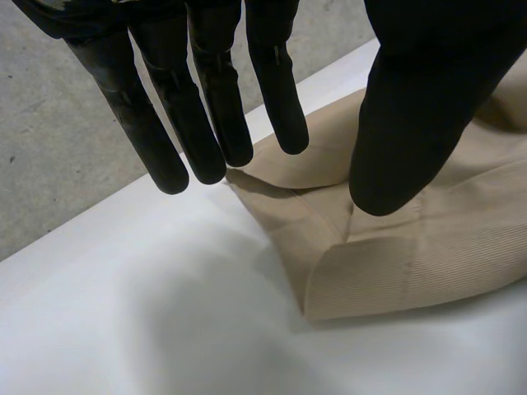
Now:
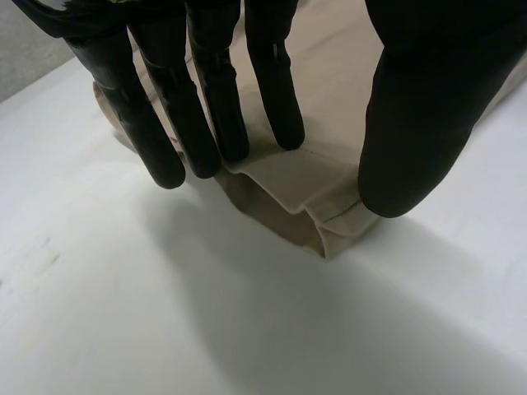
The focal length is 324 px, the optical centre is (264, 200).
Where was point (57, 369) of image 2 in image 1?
out of view
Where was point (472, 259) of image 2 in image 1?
out of view
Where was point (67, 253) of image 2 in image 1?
out of view
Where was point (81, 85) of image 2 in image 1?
[174, 237]
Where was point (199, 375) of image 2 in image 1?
out of view
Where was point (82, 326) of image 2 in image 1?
out of view
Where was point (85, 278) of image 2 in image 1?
out of view
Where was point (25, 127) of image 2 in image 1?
[69, 335]
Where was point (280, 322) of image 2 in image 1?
out of view
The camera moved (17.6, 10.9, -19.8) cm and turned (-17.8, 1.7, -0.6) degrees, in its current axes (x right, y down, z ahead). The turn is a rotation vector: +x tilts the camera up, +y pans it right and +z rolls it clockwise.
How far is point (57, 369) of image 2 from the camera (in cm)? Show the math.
Same point in image 1: out of view, so can't triangulate
Estimated depth ~ 13.8 cm
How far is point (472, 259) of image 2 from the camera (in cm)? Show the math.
Same point in image 1: out of view, so can't triangulate
Estimated depth ~ 12.1 cm
